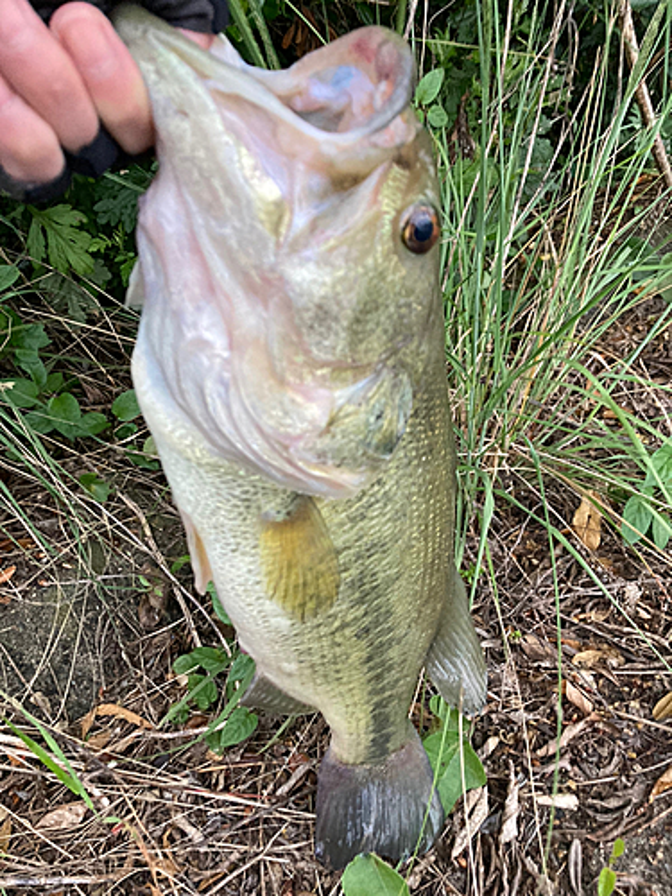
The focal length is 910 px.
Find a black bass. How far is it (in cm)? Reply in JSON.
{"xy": [309, 395], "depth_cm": 31.4}
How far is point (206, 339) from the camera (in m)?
0.31
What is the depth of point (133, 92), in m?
0.28
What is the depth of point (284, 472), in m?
0.32
